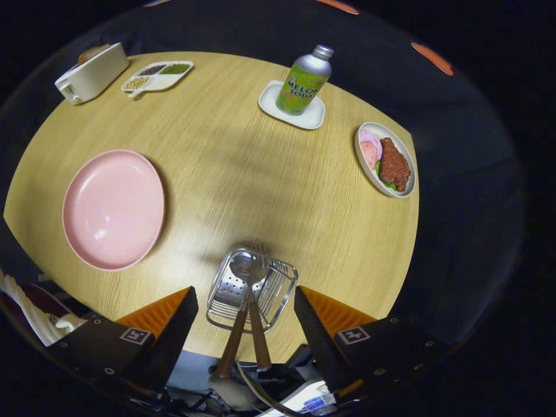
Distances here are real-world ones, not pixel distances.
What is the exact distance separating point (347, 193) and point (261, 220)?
0.554ft

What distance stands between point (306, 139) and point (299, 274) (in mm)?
264

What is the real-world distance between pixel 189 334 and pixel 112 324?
0.227 metres

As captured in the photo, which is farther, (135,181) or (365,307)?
(365,307)

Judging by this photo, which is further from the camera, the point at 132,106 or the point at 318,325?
the point at 132,106

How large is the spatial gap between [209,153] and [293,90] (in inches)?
7.30

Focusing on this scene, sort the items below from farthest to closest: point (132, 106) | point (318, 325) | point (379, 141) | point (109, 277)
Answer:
point (379, 141), point (132, 106), point (109, 277), point (318, 325)

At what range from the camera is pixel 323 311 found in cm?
10.3

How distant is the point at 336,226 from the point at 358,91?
0.525 m

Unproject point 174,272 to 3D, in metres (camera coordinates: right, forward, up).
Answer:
(-0.144, 0.226, -0.105)

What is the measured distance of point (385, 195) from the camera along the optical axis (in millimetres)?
358

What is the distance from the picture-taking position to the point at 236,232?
0.263 meters

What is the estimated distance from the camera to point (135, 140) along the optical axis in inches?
9.39

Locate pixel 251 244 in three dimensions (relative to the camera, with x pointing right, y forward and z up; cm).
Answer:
(-3.8, 26.6, -6.0)

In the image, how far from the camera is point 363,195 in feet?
1.111

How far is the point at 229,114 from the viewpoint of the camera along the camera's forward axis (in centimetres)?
29.5

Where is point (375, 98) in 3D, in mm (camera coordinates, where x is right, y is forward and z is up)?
(345, 458, 415)

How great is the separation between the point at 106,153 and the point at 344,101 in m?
0.526

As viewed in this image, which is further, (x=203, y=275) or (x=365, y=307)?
(x=365, y=307)

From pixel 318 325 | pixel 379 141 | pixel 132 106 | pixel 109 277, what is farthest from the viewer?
pixel 379 141

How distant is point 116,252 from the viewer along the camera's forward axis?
198mm

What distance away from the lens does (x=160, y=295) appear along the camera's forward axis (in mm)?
210

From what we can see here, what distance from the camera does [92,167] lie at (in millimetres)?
185
